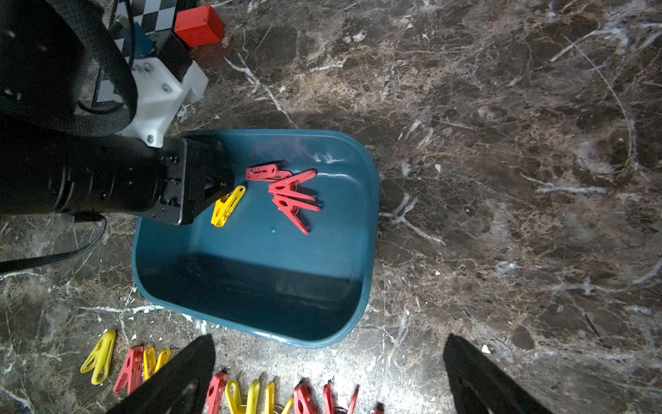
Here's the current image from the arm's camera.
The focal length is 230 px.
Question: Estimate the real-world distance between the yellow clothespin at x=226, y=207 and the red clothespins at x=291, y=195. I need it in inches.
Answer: 3.3 in

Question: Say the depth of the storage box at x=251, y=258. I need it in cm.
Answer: 27.2 cm

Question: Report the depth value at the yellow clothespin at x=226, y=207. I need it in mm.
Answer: 275 mm

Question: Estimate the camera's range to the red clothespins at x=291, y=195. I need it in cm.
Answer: 25.7 cm

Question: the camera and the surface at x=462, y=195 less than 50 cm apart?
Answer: yes

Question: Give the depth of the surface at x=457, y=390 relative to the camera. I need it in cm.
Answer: 8.6 cm

